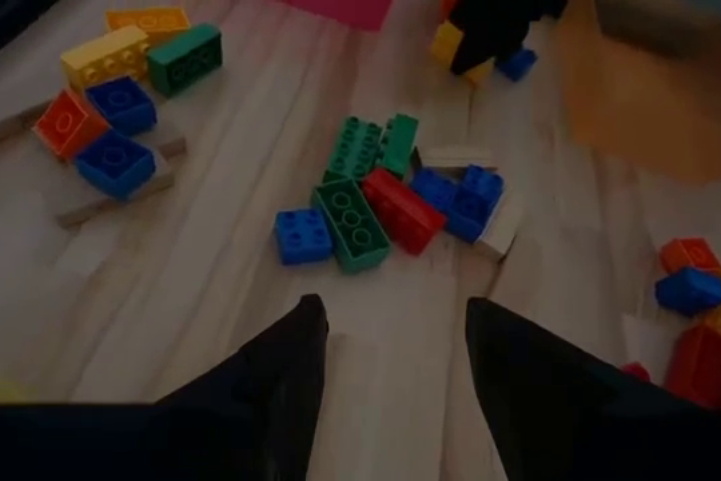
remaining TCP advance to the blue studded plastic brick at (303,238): 17.4 cm
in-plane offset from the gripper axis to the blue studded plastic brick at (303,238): 4.9 cm left, then 3.8 cm down
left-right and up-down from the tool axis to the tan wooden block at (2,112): 25.5 cm left, then 4.0 cm up
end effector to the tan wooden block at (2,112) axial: 20.5 cm
